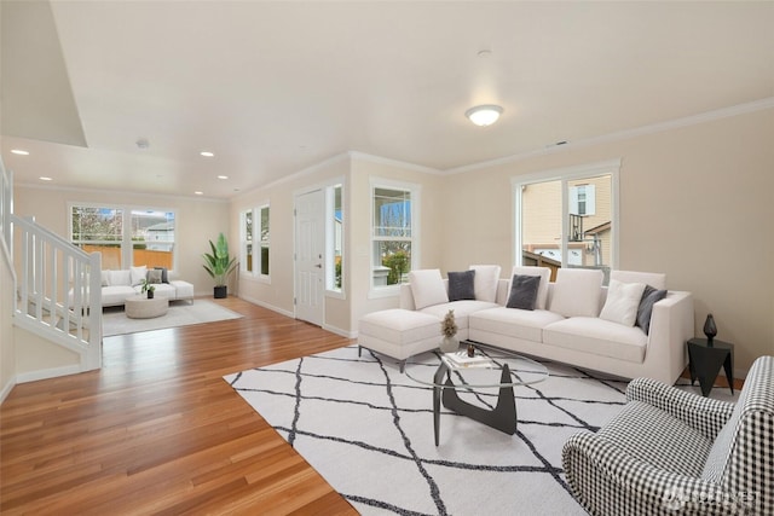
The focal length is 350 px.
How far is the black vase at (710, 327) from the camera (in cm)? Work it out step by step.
Edges: (710, 313), (710, 345)
Real size ≈ 26.1 cm
Apparent size = 345 - 313 = 32 px
Depth = focal length * real size / apparent size = 350 * 26.1 / 32 = 285.5 cm
